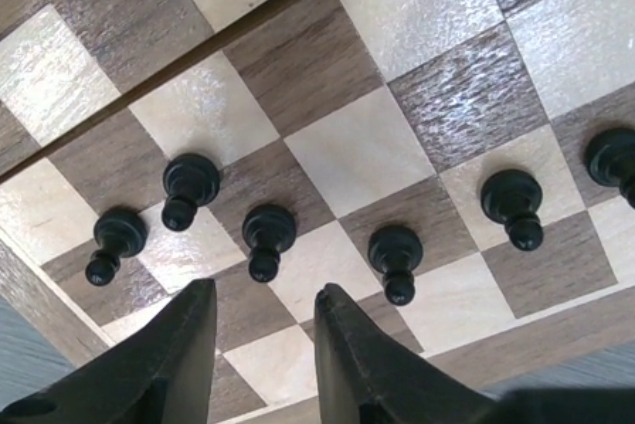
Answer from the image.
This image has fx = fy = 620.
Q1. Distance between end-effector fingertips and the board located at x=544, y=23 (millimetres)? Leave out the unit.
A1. 91

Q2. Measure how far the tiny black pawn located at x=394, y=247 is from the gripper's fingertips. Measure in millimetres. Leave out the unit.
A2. 44

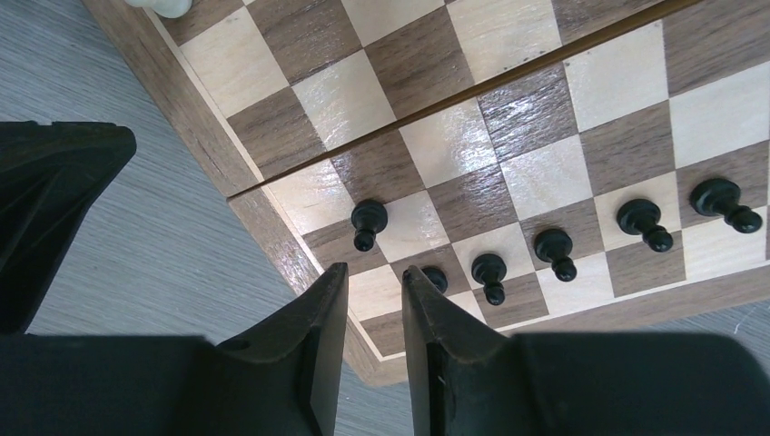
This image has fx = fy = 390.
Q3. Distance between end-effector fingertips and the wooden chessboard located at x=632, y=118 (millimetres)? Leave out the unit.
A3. 110

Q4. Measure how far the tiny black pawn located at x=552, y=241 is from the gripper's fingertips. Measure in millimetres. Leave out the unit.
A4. 78

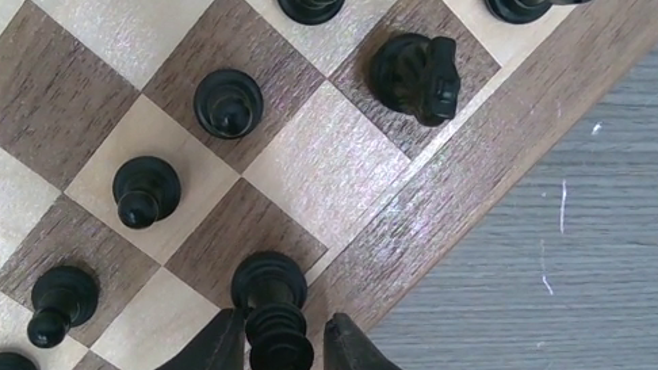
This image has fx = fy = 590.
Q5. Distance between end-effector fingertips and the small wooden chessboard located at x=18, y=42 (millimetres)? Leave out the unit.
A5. 88

